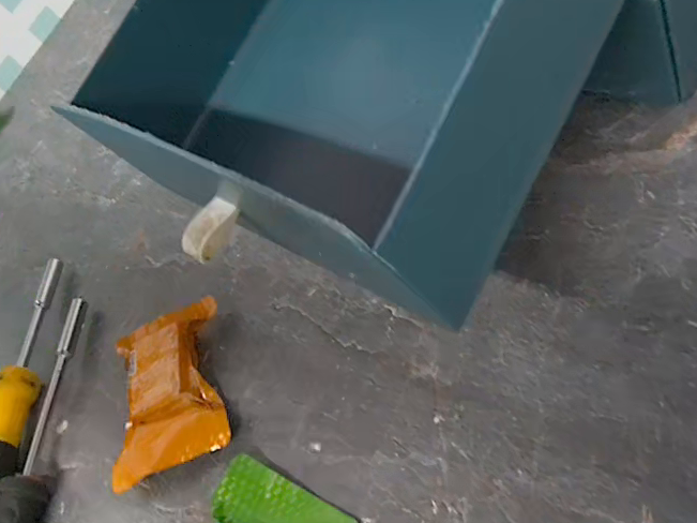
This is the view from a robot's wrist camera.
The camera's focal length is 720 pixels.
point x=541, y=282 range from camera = 30.3 cm
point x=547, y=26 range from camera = 21.5 cm
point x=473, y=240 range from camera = 21.9 cm
